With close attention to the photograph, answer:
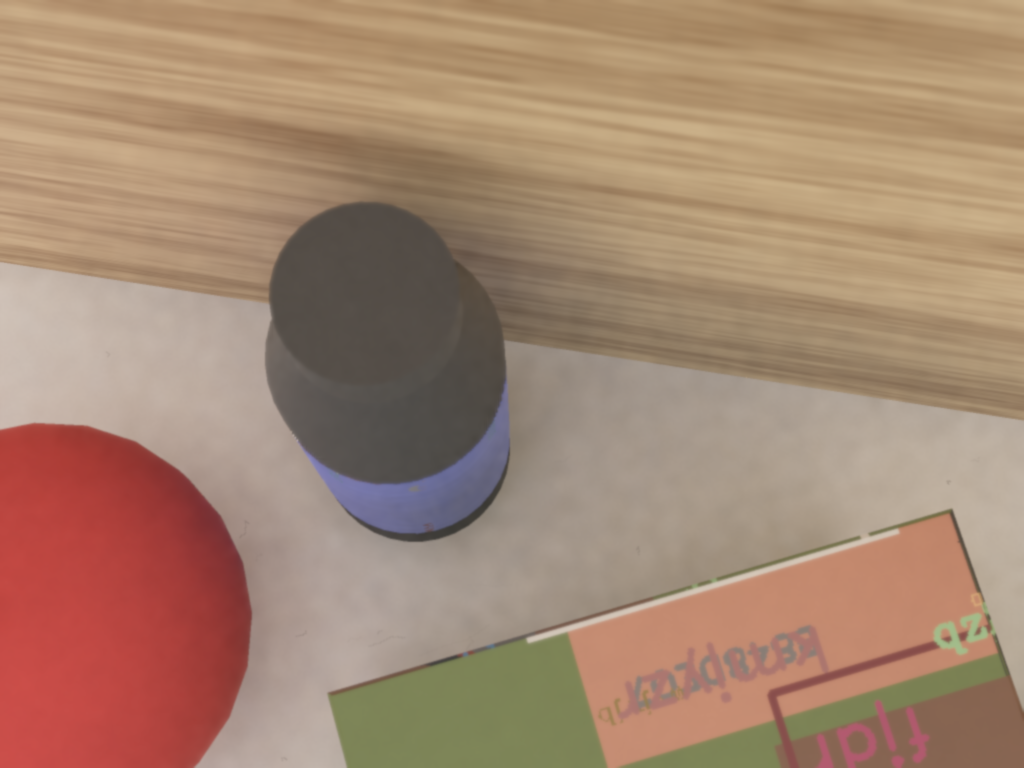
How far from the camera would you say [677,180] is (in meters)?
0.294

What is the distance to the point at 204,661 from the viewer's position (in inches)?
13.64

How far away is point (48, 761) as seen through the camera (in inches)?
13.08

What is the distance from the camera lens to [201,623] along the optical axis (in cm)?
34.6

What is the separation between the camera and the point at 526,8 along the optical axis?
9.37 inches

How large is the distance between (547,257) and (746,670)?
0.287 ft

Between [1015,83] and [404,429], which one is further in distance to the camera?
[404,429]

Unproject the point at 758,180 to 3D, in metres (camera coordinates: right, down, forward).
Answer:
(0.039, -0.033, 0.287)

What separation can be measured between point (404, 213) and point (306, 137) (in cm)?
2.8

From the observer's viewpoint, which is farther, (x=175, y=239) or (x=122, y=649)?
(x=175, y=239)

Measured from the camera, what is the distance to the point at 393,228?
28.5 cm

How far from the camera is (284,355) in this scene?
30.6cm

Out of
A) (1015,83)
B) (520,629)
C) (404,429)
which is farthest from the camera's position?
(520,629)

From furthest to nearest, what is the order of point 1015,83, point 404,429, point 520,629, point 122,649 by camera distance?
point 520,629, point 122,649, point 404,429, point 1015,83

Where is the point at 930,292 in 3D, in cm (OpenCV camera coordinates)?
(7.7, -1.7, 33.0)

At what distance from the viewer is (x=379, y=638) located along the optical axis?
40.4cm

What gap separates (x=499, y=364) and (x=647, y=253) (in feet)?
0.124

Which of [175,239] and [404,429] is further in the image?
[175,239]

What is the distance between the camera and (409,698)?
32.2cm

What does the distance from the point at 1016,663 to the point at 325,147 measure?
0.201m

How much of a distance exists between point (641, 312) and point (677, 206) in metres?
0.071

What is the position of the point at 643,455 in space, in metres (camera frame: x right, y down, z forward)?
(0.030, 0.016, 0.412)

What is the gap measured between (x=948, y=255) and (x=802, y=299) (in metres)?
0.044
